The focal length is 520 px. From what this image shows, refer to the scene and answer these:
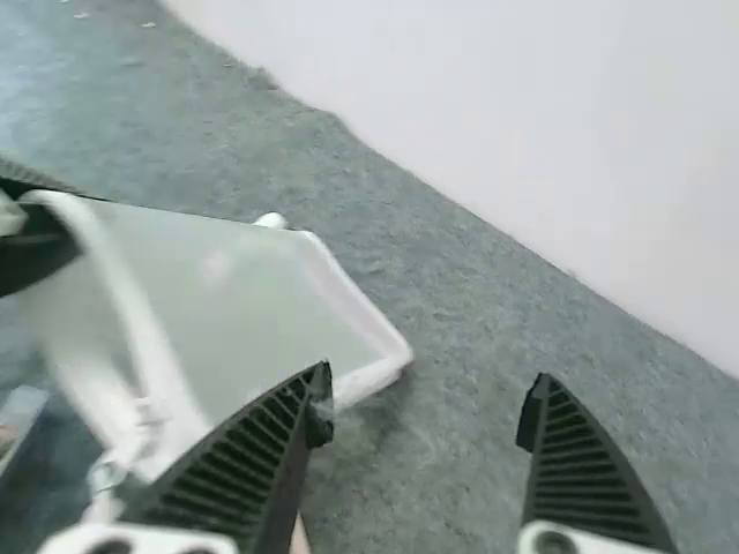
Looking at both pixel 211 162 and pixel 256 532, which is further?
pixel 211 162

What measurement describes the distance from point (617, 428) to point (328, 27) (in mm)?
423

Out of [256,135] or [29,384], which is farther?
[256,135]

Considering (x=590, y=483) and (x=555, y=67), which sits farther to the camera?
(x=555, y=67)

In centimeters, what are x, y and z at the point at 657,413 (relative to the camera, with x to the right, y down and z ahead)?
(21.0, 10.3, 39.7)

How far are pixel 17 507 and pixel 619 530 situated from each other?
258mm

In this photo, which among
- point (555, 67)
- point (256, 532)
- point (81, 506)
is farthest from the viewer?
point (555, 67)

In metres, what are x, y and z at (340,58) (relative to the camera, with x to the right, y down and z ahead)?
(-0.039, -0.210, 0.500)

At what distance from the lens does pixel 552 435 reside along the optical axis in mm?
101

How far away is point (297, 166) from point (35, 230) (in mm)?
290

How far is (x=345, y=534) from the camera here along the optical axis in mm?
266

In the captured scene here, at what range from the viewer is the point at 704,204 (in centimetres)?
40.2

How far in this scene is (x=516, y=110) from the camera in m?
0.44

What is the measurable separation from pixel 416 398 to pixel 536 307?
159 mm

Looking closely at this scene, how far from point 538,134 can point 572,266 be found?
0.12 metres

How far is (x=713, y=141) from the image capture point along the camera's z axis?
38.0 centimetres

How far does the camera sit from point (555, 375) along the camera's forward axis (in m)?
0.39

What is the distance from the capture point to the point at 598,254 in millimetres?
458

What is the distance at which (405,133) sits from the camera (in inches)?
19.78

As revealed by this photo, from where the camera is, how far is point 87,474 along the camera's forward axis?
0.816 feet

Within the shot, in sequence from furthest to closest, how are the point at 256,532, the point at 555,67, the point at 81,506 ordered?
1. the point at 555,67
2. the point at 81,506
3. the point at 256,532

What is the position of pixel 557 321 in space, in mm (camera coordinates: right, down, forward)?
(147, 36, 434)

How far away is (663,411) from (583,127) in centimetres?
23.0
